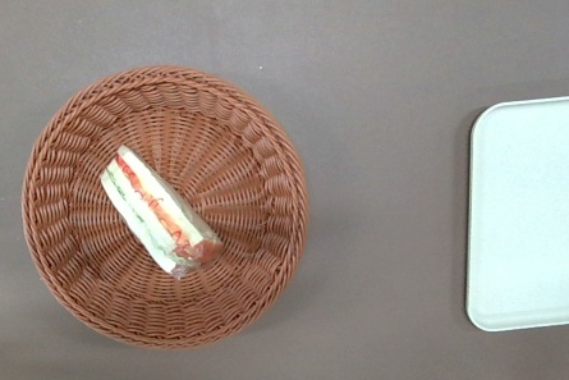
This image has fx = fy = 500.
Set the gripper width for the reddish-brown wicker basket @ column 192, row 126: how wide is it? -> Close to 28.8 cm.
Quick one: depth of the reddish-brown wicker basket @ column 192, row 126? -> Its depth is about 52.7 cm.
